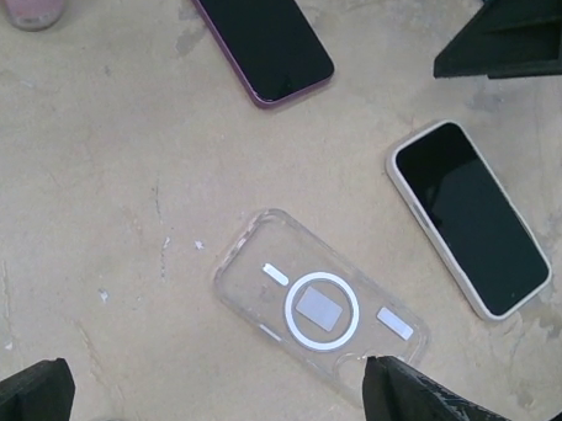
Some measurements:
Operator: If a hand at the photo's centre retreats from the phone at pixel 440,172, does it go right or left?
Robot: left
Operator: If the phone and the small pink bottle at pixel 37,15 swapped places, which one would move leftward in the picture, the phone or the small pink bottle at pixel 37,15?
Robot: the phone
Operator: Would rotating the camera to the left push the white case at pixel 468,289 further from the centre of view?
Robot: yes
